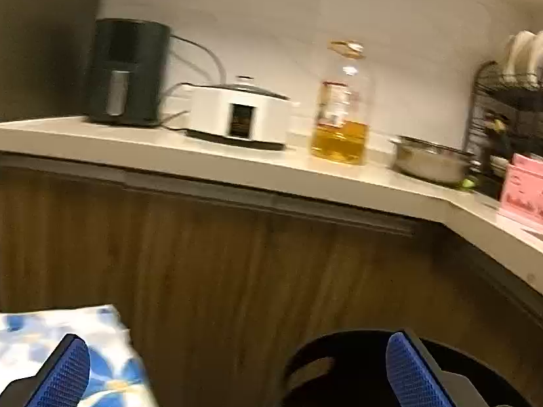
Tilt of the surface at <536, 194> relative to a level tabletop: 89°
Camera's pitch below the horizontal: 8°
